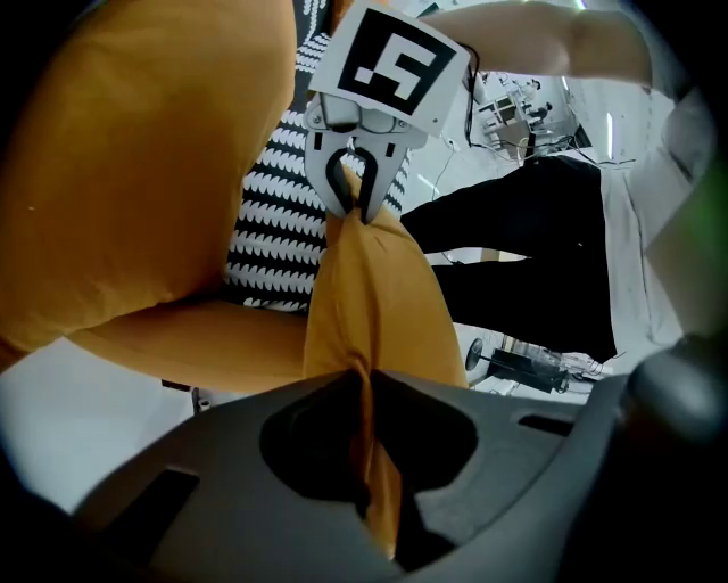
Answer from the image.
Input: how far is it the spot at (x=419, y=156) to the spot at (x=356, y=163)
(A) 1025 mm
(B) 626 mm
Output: (A)
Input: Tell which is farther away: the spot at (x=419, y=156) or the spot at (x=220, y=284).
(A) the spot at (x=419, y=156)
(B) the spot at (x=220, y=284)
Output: (A)
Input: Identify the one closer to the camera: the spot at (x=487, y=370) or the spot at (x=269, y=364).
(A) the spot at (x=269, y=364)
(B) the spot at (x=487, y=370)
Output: (A)
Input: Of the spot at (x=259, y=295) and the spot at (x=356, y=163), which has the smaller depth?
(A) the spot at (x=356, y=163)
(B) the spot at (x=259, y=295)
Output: (B)
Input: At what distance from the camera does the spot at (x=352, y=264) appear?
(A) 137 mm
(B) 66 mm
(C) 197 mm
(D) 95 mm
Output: (A)
